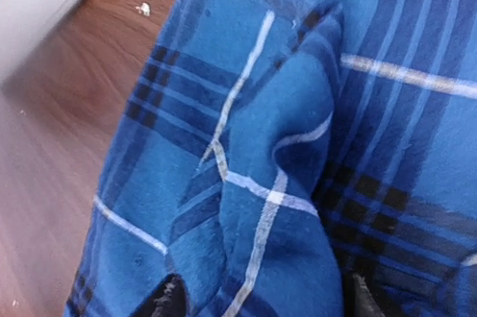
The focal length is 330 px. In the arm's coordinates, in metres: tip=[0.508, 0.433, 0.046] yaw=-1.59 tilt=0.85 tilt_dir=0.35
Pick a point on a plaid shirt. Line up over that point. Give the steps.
Plaid shirt: at (345, 106)
Spot straight below the gripper: (266, 293)
Error right in the image ≈ 0.027 m
Error up in the image ≈ 0.061 m
Image right, in the arm's axes = (cos(yaw), sin(yaw)) = (cos(-1.59), sin(-1.59)) = (-0.019, -1.000)
Image up, in the arm's axes = (-sin(yaw), cos(yaw)) = (1.000, -0.019)
Move = error right × image right + error up × image up = 0.027 × (-0.019, -1.000) + 0.061 × (1.000, -0.019) = (0.060, -0.028) m
Goal = tip + move = (0.508, 0.433) + (0.060, -0.028) = (0.568, 0.405) m
Distance to move = √(0.060² + (-0.028)²) = 0.066 m
Lined up to begin with (within 0.02 m)? 0.066 ≥ 0.02, so no
